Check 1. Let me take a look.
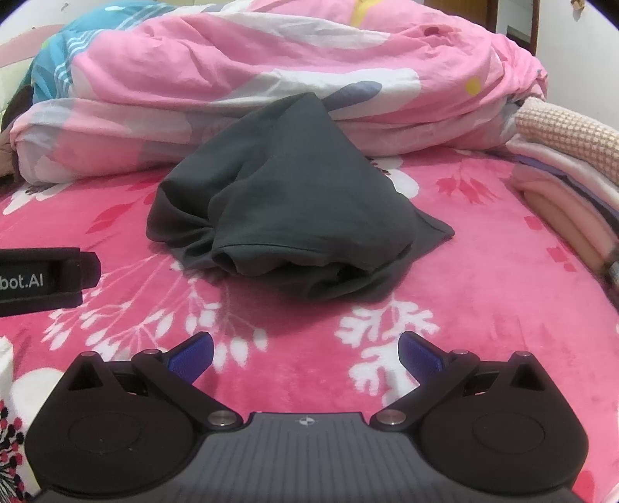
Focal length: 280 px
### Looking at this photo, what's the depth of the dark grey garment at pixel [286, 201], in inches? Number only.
6.1

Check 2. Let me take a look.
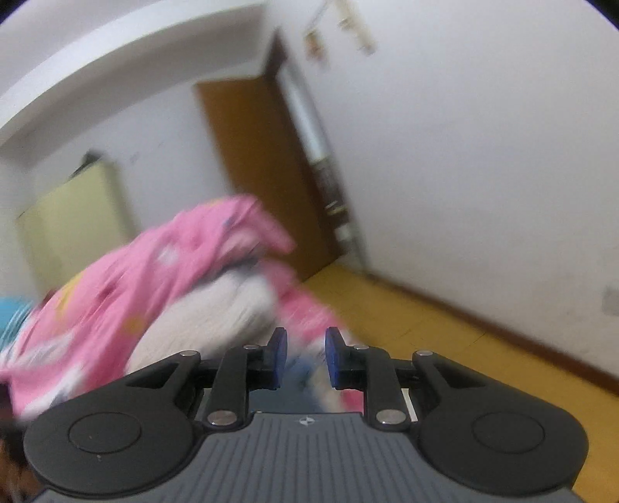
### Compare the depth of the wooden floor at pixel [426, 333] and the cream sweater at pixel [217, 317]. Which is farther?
wooden floor

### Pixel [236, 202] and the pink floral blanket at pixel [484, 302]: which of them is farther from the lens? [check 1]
pink floral blanket at pixel [484, 302]

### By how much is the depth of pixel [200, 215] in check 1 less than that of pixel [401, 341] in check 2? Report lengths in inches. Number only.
45.4

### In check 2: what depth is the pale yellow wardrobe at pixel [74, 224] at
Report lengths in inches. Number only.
69.0

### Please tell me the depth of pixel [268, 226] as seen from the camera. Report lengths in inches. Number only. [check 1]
5.9

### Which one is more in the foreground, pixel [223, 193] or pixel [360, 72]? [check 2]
pixel [360, 72]

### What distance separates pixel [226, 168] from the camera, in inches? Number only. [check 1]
8.9

